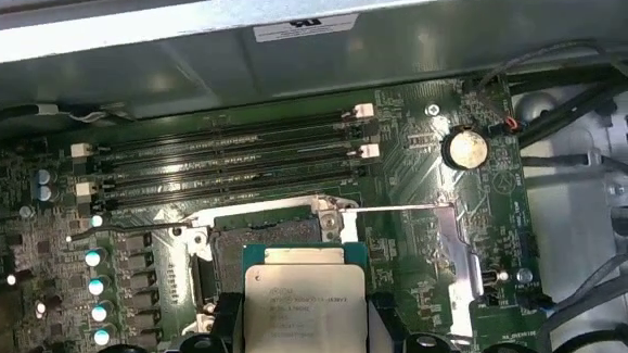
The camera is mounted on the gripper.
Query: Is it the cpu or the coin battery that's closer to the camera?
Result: cpu
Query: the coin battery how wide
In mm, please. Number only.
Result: 24
